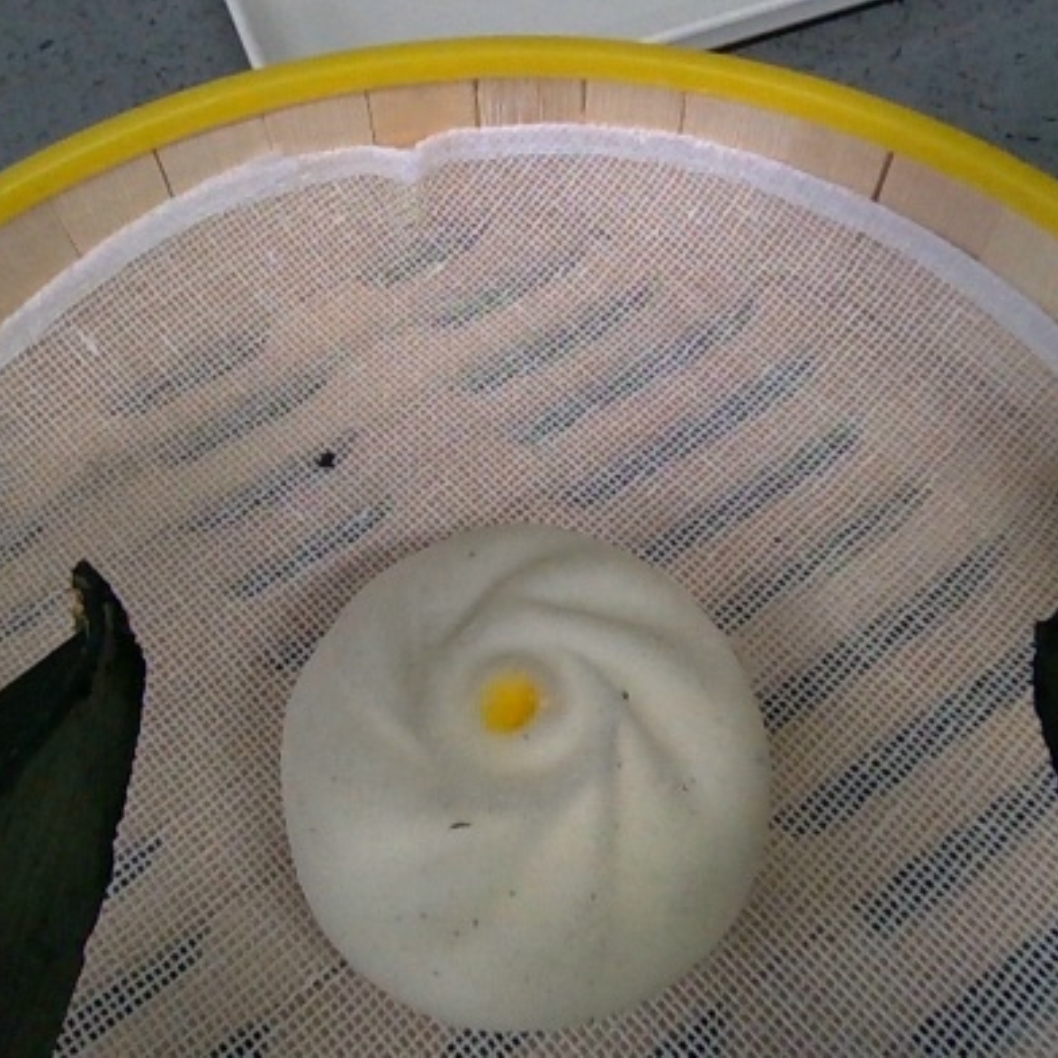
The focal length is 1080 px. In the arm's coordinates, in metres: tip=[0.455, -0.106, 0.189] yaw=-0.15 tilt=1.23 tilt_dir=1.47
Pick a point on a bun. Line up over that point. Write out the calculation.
Bun: pixel (524, 813)
Spot straight below the gripper: (577, 710)
Error right in the picture ≈ -0.006 m
Error up in the picture ≈ -0.010 m
Picture right, in the arm's axes = (cos(yaw), sin(yaw)) = (cos(-0.15), sin(-0.15)) = (0.989, -0.149)
Picture up, in the arm's axes = (-sin(yaw), cos(yaw)) = (0.149, 0.989)
Move = error right × picture right + error up × picture up = -0.006 × (0.989, -0.149) + (-0.010) × (0.149, 0.989) = (-0.007, -0.009) m
Target = tip + move = (0.455, -0.106) + (-0.007, -0.009) = (0.448, -0.115) m
Length of the move = √((-0.007)² + (-0.009)²) = 0.011 m
Lined up before the move (within 0.02 m)? 0.011 < 0.02, so yes
